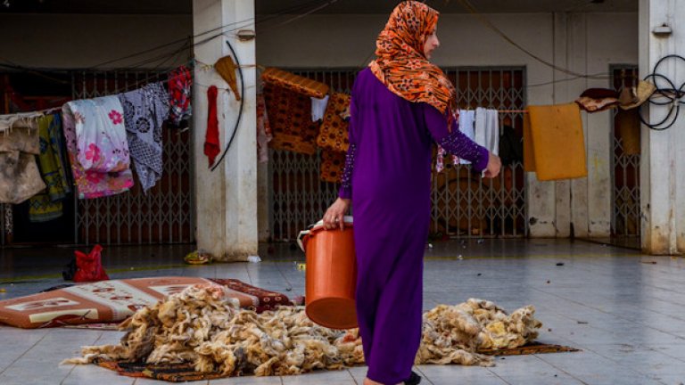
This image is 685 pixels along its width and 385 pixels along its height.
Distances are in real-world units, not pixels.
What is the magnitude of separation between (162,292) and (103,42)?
7.75 metres

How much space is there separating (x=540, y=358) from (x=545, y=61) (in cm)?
1046

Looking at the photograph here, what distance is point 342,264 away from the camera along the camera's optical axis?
4090 millimetres

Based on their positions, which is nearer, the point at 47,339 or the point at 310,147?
the point at 47,339

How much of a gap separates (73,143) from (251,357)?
5.94 metres

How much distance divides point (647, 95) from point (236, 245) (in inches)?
207

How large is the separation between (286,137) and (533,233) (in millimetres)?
4967

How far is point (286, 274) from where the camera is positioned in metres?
10.0

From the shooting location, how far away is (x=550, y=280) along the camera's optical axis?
922 cm

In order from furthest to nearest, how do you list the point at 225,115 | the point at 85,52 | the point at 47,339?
the point at 85,52 > the point at 225,115 > the point at 47,339

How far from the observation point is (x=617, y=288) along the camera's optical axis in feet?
27.8

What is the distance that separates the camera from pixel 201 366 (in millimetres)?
4922

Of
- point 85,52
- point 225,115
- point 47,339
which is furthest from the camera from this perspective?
point 85,52

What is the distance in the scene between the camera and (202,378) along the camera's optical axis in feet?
15.7

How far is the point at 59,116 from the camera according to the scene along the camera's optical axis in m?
10.3

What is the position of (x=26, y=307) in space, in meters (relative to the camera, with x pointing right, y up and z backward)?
(-2.22, -0.81, -6.87)

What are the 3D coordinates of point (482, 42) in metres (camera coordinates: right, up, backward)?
(2.15, 2.30, -14.96)

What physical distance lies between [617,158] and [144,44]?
7.46m

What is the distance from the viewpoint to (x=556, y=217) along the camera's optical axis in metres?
15.2

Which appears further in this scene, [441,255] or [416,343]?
[441,255]

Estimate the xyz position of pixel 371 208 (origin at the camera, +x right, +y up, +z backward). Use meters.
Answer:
(0.12, -0.06, -3.96)

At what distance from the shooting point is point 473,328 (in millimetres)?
5250

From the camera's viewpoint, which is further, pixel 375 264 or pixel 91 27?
pixel 91 27
